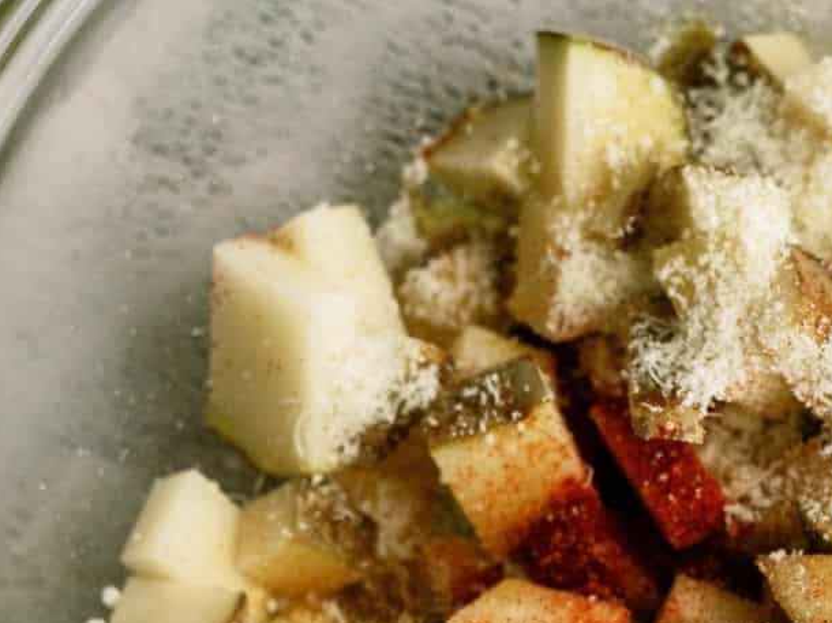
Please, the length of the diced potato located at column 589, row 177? It's 36 mm long.
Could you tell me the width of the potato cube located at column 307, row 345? Just about 25 mm.
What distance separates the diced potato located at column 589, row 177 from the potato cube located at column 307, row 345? That's roughly 39 mm.
